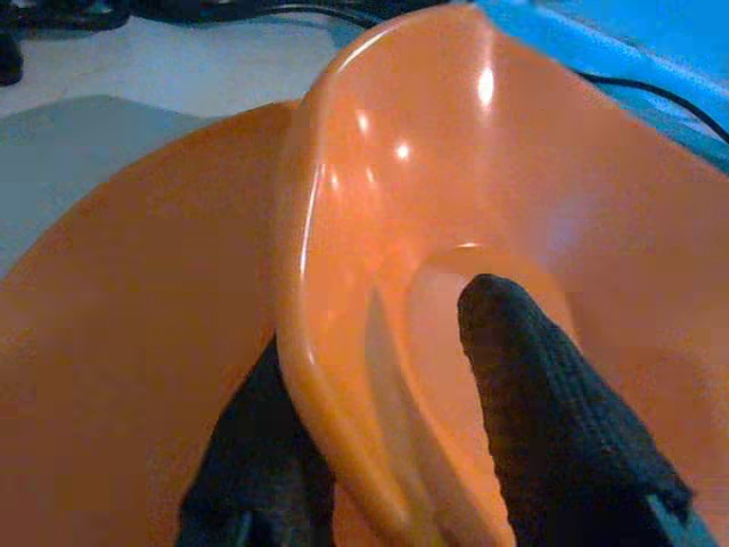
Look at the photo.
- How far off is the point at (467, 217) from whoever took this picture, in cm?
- 16.2 cm
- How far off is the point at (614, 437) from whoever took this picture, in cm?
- 6.0 cm
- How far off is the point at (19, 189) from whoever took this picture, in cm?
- 15.7 cm
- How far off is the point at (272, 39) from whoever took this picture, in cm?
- 27.8 cm
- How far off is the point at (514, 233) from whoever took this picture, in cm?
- 17.0 cm
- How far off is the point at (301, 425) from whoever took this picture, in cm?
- 6.1 cm
